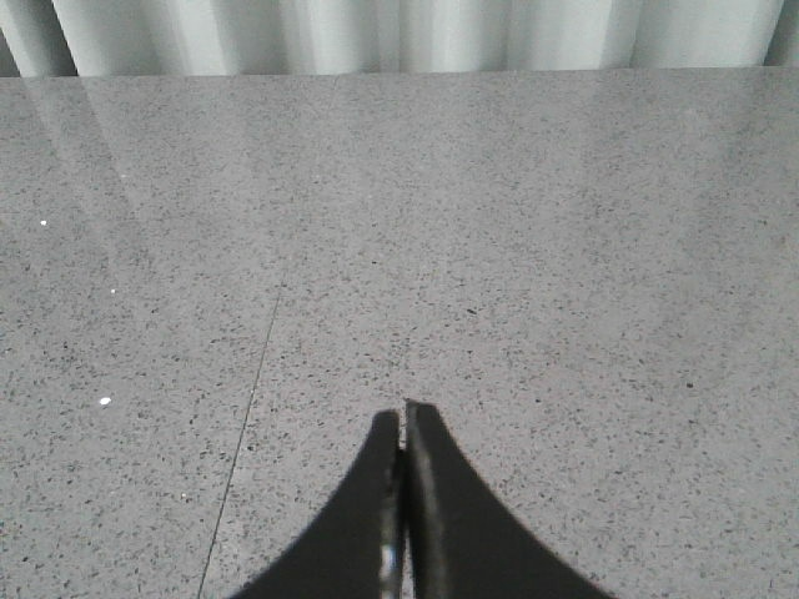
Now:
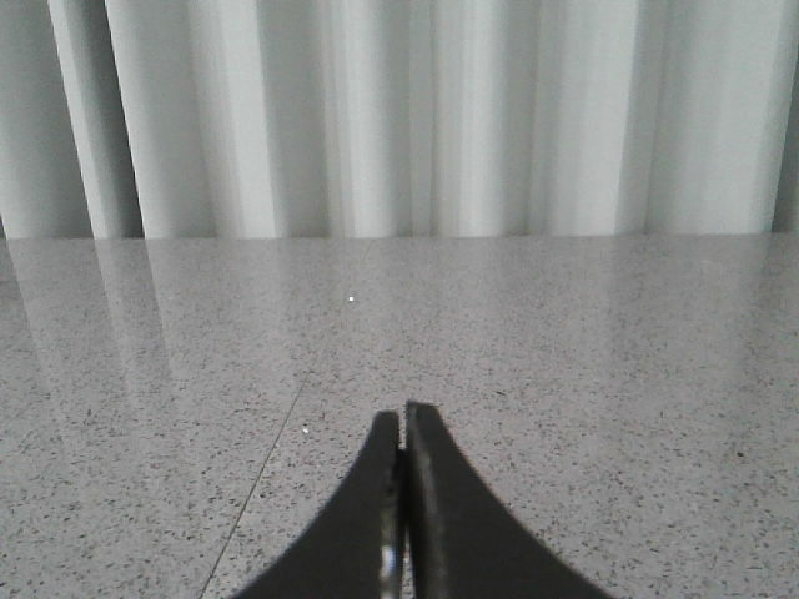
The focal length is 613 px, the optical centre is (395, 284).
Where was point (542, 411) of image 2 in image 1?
[510, 334]
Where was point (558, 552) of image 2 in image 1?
[518, 504]
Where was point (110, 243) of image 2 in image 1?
[41, 86]
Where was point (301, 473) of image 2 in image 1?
[284, 420]
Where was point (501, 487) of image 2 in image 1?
[469, 431]
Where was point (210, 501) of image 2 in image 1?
[201, 456]
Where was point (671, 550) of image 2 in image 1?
[615, 500]
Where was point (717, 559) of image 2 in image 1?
[654, 509]
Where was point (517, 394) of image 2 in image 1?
[487, 313]
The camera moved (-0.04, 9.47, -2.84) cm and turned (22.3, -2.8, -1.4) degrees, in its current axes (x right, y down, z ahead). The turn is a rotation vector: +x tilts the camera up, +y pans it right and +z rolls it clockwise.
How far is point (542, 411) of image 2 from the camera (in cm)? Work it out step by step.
Match in image 1: (510, 334)
Lens distortion: small
Corrected for the turn = (510, 334) rotated by (-22.3, 2.8, 1.4) degrees = (553, 602)
Disparity in y = 602 − 411 = 191 px
Pixels from centre = 602 − 284 = 318 px
Depth = (focal length × move down − pixels from centre × move ahead) ÷ disparity = (613 × 9.47 − 318 × (-2.84)) ÷ 191 = (5805.11 − (-903.12)) ÷ 191 = 6708.23 ÷ 191 = 35.1 cm
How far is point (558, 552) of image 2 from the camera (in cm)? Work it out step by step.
Match in image 1: (518, 504)
Lens distortion: small
Corrected for the turn = (518, 504) rotated by (-22.3, 2.8, 1.4) degrees = (577, 847)
Disparity in y = 847 − 552 = 295 px
Pixels from centre = 847 − 284 = 563 px
Depth = (focal length × move down − pixels from centre × move ahead) ÷ disparity = (613 × 9.47 − 563 × (-2.84)) ÷ 295 = (5805.11 − (-1598.92)) ÷ 295 = 7404.03 ÷ 295 = 25.1 cm
